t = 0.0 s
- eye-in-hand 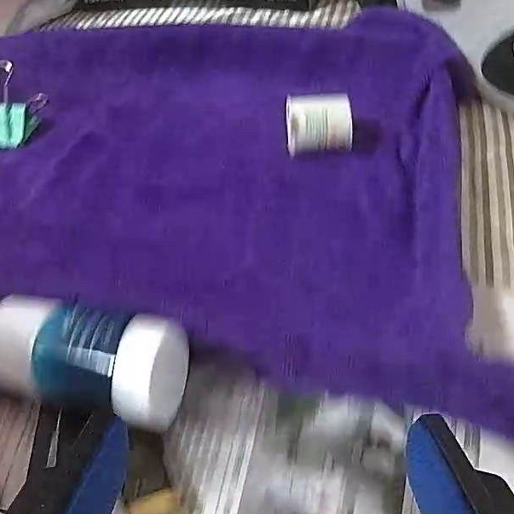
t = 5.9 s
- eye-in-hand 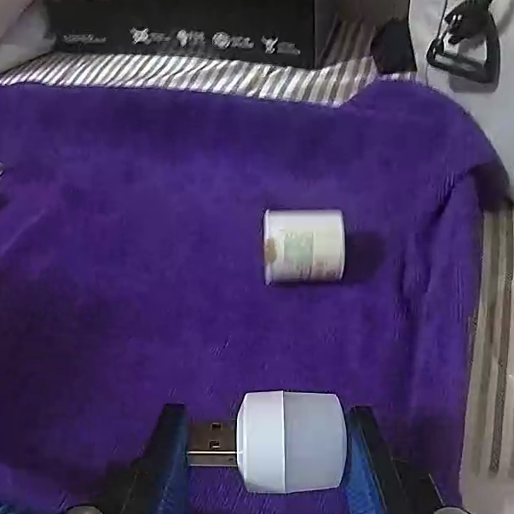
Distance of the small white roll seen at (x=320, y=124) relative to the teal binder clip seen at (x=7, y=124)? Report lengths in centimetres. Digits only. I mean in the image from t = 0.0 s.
20.0
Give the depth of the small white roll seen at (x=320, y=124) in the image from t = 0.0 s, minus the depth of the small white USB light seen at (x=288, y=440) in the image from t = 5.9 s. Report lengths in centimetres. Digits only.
14.9
